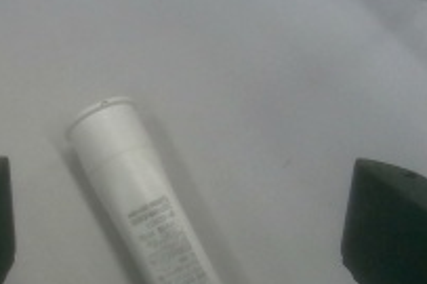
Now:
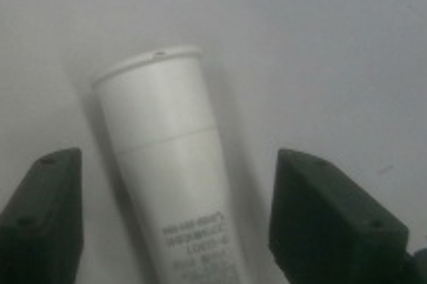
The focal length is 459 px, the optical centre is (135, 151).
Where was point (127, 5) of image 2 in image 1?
[83, 88]
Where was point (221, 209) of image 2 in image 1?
[166, 194]
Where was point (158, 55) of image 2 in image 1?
[104, 103]
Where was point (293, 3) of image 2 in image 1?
[195, 67]
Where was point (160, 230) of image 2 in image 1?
[126, 216]
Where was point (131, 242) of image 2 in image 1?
[113, 249]
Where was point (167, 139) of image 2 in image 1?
[118, 154]
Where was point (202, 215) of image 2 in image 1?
[152, 200]
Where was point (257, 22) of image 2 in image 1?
[174, 83]
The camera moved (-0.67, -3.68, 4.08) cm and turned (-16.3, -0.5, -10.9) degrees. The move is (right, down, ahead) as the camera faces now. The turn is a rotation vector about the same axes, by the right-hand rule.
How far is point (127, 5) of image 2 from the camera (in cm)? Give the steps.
In image 1: (83, 88)
Lens distortion: small
Without the rotation = (83, 88) rotated by (16.3, 0.5, 10.9) degrees = (110, -63)
Parallax in y = -63 - 5 = -68 px
Pixels from centre = -63 - 151 = -214 px
Depth = (focal length * move down - pixels from centre * move ahead) / parallax = (459 * (-3.68) - (-214) * 4.08) / (-68) = (-1689.12 - (-873.12)) / (-68) = -816 / (-68) = 12.0 cm
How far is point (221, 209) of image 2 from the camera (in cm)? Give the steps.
In image 1: (166, 194)
Lens distortion: small
Without the rotation = (166, 194) rotated by (16.3, 0.5, 10.9) degrees = (174, 69)
Parallax in y = 69 - 209 = -140 px
Pixels from centre = 69 - 151 = -82 px
Depth = (focal length * move down - pixels from centre * move ahead) / parallax = (459 * (-3.68) - (-82) * 4.08) / (-140) = (-1689.12 - (-334.56)) / (-140) = -1354.56 / (-140) = 9.7 cm
